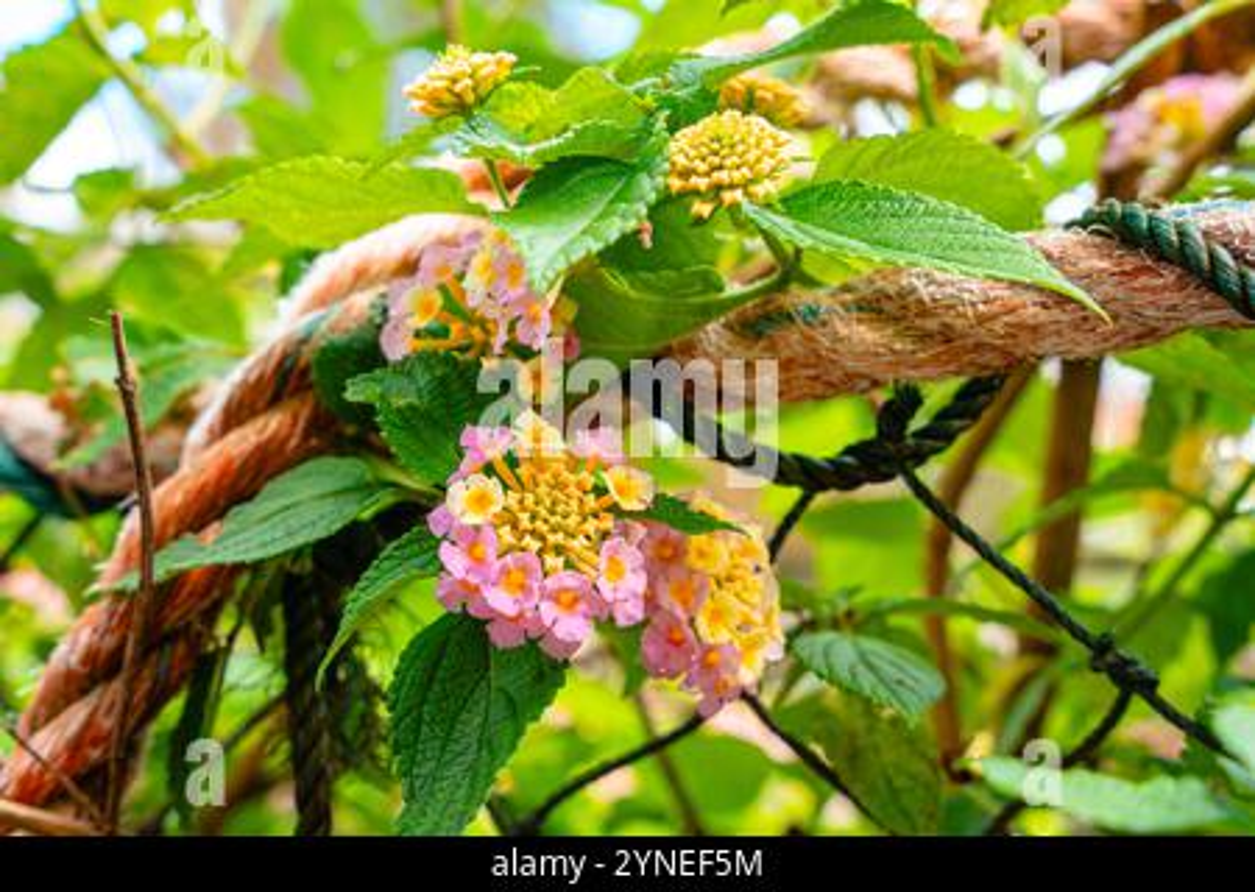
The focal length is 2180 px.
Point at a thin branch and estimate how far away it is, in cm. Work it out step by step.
Pixel: (146, 570)
Edges: (112, 832), (118, 313)
Apparent span = sqrt((118 - 112)^2 + (832 - 313)^2) = 519 px
Real span ≈ 8.1 cm
Distance from the camera = focal length * real span / apparent span = 2180 * 8.1 / 519 = 34.0 cm
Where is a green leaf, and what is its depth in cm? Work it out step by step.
Pixel: (907, 235)
Edges: (748, 204), (1091, 302)
Apparent span = sqrt((1091 - 748)^2 + (302 - 204)^2) = 357 px
Real span ≈ 4.8 cm
Distance from the camera = focal length * real span / apparent span = 2180 * 4.8 / 357 = 29.3 cm
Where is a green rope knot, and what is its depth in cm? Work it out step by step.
Pixel: (1122, 667)
Edges: (1094, 645), (1155, 689)
Apparent span = sqrt((1155 - 1094)^2 + (689 - 645)^2) = 75 px
Real span ≈ 1.2 cm
Distance from the camera = focal length * real span / apparent span = 2180 * 1.2 / 75 = 34.9 cm
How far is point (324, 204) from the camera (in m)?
0.332
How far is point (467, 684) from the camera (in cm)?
31.8
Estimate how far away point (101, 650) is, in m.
0.369
